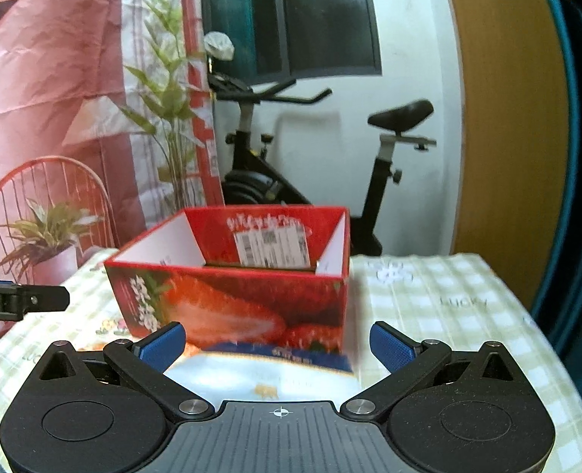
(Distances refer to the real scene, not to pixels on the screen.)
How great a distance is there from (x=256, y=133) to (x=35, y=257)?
3.950 ft

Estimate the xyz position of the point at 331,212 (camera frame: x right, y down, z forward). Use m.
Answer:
(0.068, -0.040, 0.470)

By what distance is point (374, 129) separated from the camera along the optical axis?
1.20m

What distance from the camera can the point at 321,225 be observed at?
0.48m

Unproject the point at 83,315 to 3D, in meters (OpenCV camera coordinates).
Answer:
(-0.386, 0.140, 0.411)

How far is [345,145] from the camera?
4.195 feet

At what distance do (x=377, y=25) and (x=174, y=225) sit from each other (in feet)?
4.09

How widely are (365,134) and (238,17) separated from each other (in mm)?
1157

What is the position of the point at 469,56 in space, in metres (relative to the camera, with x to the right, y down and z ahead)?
(0.418, -0.427, 0.465)

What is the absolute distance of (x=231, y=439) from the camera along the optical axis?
4.4 cm

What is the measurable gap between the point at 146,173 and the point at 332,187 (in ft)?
2.85

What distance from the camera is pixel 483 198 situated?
575 mm

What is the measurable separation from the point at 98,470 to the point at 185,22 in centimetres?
122.4

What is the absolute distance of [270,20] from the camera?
130.5cm

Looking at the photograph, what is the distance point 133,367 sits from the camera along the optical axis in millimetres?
65

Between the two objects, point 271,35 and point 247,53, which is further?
point 247,53

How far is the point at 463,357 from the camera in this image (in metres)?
0.07

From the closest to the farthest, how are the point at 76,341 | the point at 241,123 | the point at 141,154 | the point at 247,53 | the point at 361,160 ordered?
1. the point at 76,341
2. the point at 141,154
3. the point at 241,123
4. the point at 361,160
5. the point at 247,53

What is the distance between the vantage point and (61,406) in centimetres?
4.0

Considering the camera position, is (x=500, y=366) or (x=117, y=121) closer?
(x=500, y=366)

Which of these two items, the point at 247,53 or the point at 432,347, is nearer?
the point at 432,347

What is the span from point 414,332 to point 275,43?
1.61m

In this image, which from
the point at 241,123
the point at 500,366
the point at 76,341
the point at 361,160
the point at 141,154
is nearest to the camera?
the point at 500,366
